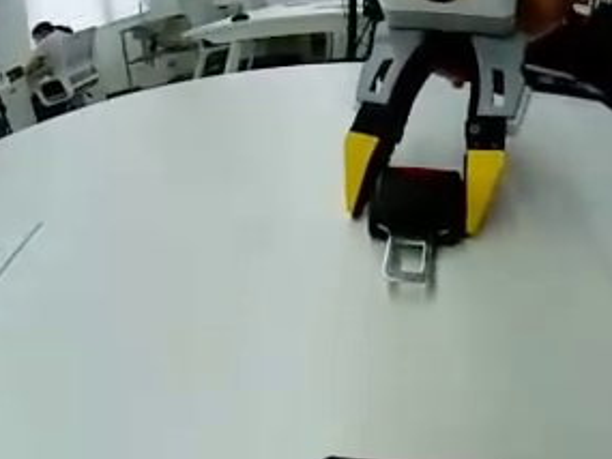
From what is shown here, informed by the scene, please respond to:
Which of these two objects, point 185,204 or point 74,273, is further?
point 185,204

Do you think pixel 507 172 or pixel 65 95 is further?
pixel 65 95

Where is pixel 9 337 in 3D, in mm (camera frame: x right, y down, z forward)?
(-179, 47, 225)

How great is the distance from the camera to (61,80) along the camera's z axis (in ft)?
9.941

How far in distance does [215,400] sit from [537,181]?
26.0 cm

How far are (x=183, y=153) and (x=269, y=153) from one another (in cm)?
9.1

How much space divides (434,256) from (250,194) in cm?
14.0

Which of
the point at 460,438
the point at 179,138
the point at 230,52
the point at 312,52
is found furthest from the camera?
the point at 312,52

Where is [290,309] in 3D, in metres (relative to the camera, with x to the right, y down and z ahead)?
(-0.007, 0.036, 0.206)

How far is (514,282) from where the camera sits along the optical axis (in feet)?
0.672

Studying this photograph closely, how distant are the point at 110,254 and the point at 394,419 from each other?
0.692 feet

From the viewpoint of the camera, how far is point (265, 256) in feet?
0.806

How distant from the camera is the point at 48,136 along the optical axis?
25.30 inches

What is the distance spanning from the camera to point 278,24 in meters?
1.715

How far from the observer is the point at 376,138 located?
0.835 ft

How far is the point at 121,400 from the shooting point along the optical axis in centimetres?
17.3

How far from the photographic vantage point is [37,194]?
0.415 m

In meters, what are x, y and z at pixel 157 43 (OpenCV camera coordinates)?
(-1.370, -1.735, 3.750)

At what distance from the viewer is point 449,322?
0.611ft

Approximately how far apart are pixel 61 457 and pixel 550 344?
21.3 cm

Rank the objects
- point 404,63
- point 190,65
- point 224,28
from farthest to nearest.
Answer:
1. point 190,65
2. point 224,28
3. point 404,63

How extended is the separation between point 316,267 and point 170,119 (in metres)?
0.378

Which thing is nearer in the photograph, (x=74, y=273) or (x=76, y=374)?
(x=76, y=374)
